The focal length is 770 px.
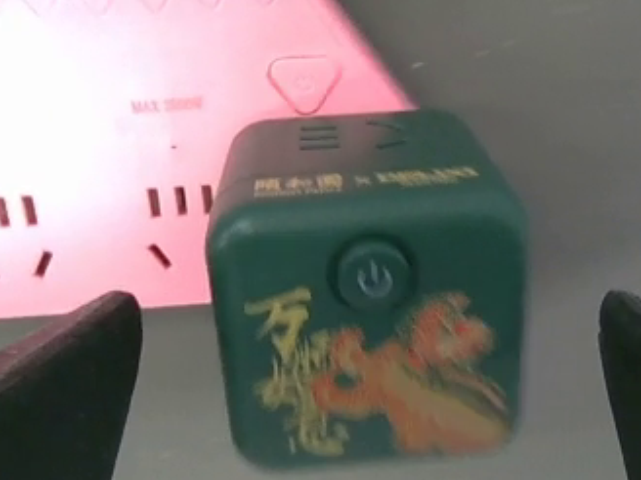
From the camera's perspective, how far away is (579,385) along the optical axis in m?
0.234

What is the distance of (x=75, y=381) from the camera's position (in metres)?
0.122

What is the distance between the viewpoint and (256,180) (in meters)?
0.138

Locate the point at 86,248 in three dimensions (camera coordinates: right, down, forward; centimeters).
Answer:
(-5.5, 0.2, 18.8)

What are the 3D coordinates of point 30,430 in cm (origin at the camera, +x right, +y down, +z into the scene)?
(-3.9, 2.6, 10.8)

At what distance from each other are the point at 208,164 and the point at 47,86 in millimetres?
39

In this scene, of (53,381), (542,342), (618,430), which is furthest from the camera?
(542,342)

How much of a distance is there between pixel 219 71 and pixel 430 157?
5.6 cm

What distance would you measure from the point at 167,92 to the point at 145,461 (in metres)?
0.120

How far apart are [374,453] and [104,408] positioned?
48 millimetres

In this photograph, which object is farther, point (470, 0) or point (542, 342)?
point (542, 342)

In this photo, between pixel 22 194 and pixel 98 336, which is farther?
pixel 22 194

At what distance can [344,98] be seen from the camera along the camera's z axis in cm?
17.3

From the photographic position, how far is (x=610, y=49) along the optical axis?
21.0cm

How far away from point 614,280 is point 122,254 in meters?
0.142

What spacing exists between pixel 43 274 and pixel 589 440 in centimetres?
16.8

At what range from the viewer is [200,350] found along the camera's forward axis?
230mm

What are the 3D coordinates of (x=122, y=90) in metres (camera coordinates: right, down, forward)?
(-0.044, -0.033, 0.174)

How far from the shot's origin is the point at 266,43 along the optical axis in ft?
0.553

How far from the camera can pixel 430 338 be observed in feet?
0.435

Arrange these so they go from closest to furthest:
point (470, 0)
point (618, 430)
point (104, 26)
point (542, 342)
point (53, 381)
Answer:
point (53, 381) → point (618, 430) → point (104, 26) → point (470, 0) → point (542, 342)

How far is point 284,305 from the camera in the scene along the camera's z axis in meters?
0.131
